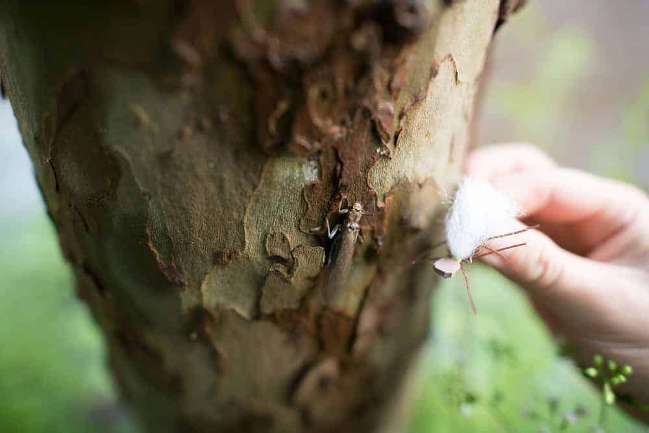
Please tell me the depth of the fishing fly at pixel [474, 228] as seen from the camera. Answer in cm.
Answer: 22.5 cm, roughly.
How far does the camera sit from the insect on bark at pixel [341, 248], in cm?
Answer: Its depth is about 20.7 cm.
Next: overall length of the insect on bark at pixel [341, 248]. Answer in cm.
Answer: Around 3.8 cm, longest side.
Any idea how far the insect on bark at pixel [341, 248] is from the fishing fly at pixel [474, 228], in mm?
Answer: ~58 mm
